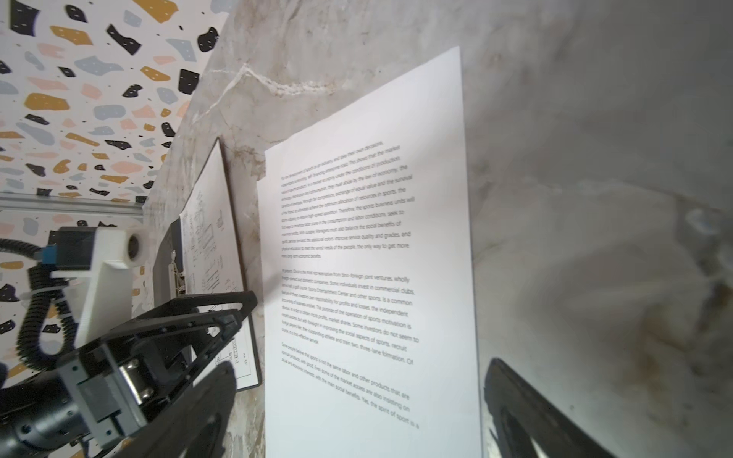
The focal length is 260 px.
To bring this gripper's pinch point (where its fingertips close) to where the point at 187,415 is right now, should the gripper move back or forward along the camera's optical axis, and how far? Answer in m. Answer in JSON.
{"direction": "back", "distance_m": 0.026}

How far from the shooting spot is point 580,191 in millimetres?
102

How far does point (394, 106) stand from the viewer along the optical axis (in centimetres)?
16.5

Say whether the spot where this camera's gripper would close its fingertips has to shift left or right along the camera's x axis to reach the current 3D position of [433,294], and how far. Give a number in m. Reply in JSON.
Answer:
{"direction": "right", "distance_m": 0.041}

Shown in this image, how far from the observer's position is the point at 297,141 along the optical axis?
0.774 feet

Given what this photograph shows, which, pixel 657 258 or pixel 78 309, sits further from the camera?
pixel 78 309

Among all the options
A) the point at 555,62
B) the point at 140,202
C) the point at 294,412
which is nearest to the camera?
the point at 555,62

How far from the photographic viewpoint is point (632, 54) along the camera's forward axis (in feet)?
0.308

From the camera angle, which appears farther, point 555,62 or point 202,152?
point 202,152

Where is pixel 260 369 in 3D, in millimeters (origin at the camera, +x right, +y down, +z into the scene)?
(-105, 139, 266)

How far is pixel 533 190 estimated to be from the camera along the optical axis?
4.44 inches

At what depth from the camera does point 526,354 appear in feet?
0.367

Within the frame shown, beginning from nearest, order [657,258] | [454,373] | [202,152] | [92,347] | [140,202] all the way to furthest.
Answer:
[657,258] < [454,373] < [92,347] < [202,152] < [140,202]

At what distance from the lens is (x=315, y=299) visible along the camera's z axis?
21.1 cm

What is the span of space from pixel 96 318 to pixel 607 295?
1.011 feet

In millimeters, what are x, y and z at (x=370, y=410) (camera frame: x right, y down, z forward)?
(6, 113, 168)

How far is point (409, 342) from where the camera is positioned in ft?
0.494

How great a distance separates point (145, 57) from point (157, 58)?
1.7cm

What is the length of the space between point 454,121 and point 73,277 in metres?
0.283

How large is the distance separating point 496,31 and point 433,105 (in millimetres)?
41

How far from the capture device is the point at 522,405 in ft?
0.240

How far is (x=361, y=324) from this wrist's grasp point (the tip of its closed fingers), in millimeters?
83

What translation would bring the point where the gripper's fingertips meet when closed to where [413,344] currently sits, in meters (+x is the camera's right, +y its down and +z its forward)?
(0.031, 0.014, 0.055)

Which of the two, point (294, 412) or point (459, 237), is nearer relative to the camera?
point (459, 237)

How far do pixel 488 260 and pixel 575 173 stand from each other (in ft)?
0.158

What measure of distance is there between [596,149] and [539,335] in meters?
0.074

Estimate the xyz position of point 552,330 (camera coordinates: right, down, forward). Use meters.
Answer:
(0.080, 0.040, 0.106)
